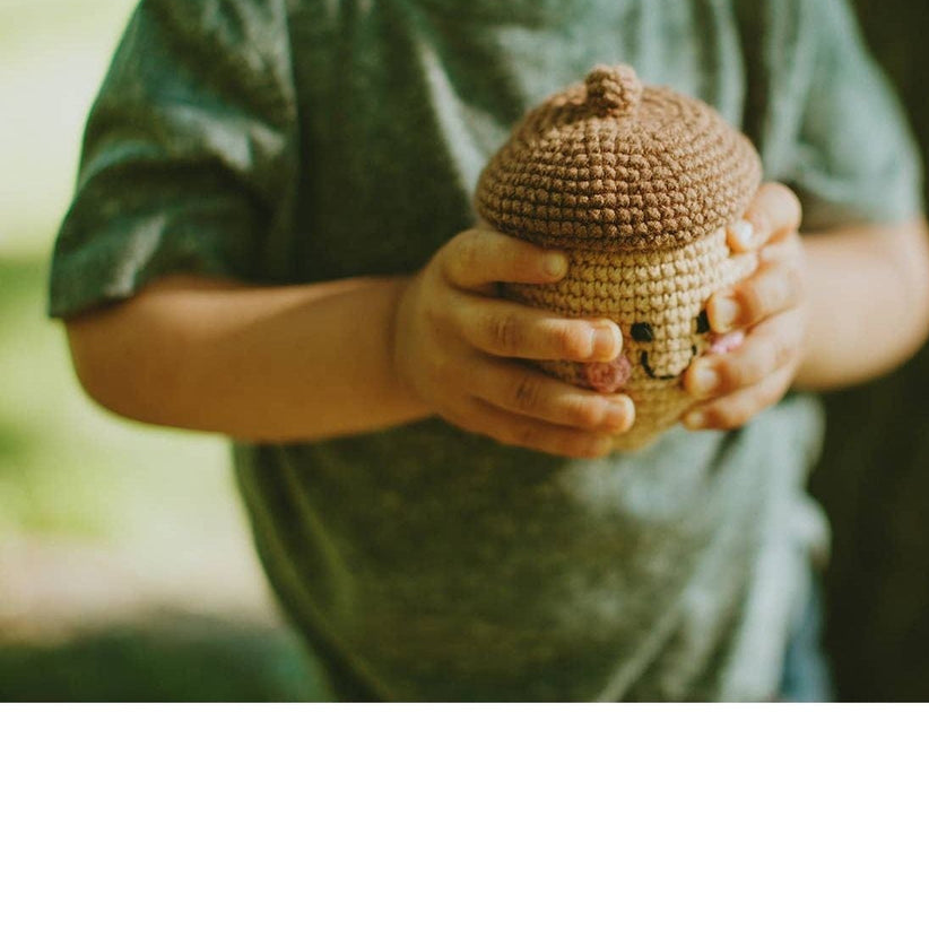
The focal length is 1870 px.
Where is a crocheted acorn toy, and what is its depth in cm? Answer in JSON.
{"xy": [628, 226], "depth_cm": 57.0}
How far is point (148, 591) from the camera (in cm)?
84.6
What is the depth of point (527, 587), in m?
0.712
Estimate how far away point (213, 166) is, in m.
0.642
